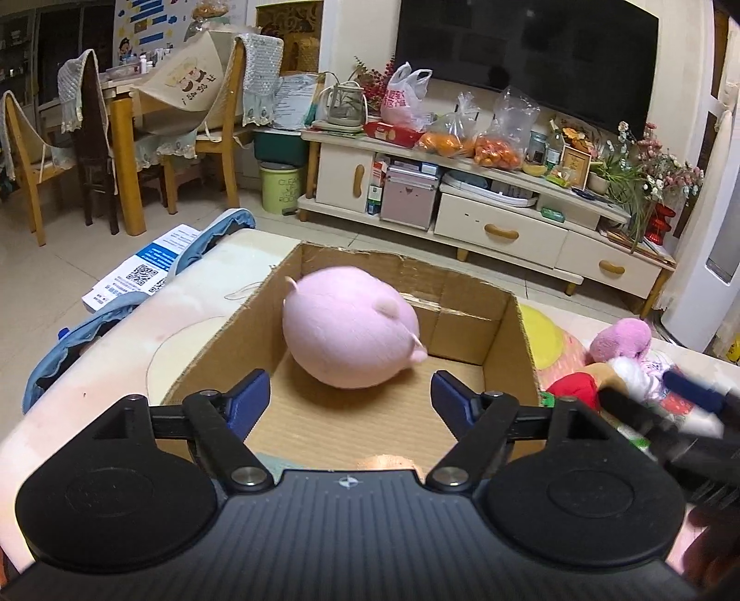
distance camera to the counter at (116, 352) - 25.4 centimeters
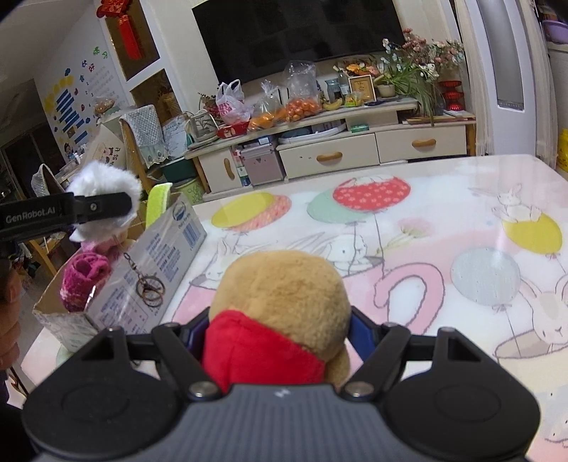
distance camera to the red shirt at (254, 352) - 8.3 centimeters
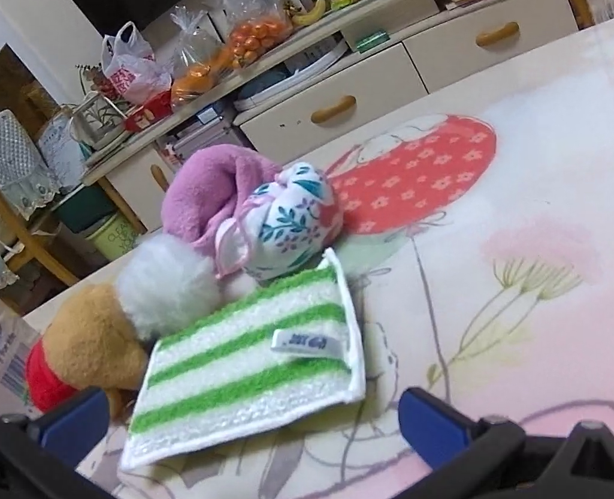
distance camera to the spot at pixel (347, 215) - 28.2 centimeters
